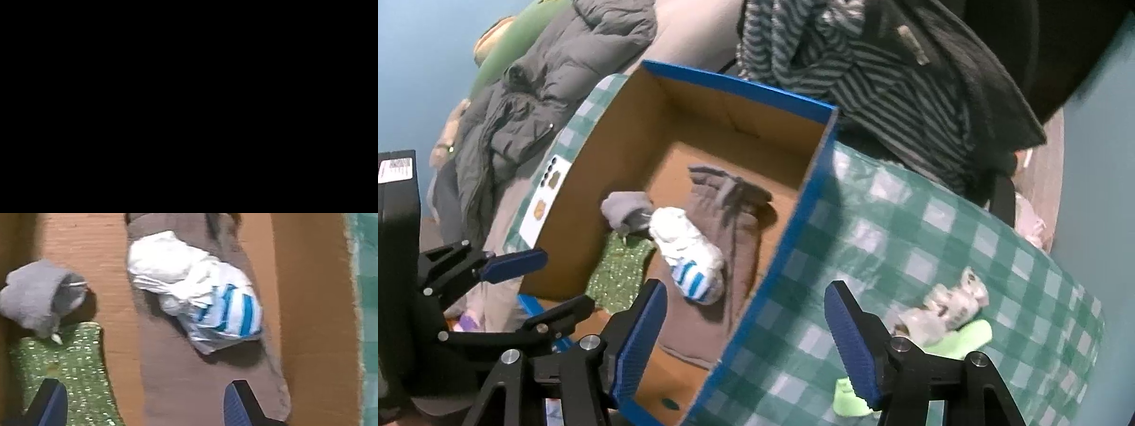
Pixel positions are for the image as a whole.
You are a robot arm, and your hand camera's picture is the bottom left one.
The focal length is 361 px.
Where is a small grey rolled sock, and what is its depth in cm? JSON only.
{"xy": [40, 297], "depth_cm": 23.6}
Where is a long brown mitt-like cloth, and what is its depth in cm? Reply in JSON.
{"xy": [204, 378], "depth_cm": 24.6}
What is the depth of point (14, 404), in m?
0.262
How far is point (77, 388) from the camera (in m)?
0.262
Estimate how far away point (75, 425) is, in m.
0.259
